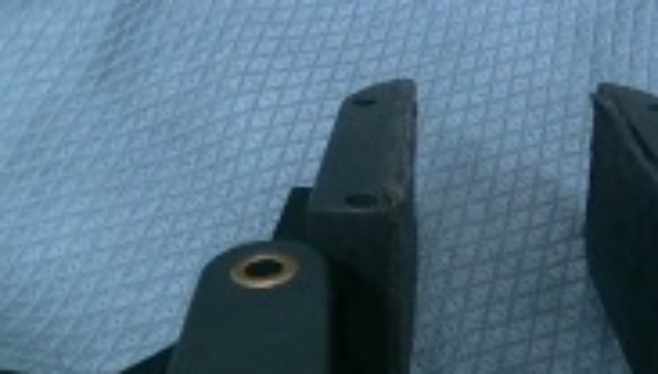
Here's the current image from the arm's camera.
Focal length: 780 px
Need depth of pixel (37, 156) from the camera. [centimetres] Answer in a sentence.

The camera is 10.5 centimetres from pixel (37, 156).

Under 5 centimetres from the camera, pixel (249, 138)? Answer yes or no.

no

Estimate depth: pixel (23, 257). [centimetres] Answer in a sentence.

The depth is 10.0 centimetres.

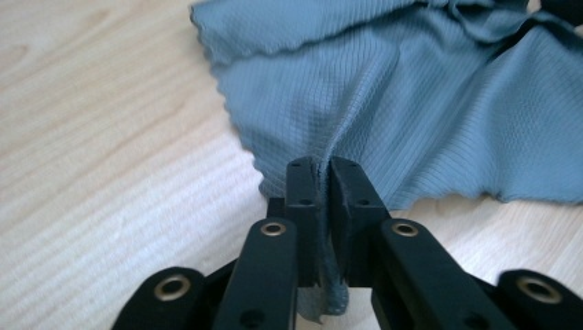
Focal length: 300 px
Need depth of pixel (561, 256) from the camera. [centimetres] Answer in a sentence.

The camera is 13.2 centimetres from pixel (561, 256).

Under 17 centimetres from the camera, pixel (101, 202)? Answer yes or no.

yes

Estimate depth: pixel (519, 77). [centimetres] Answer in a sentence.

The depth is 15.0 centimetres.

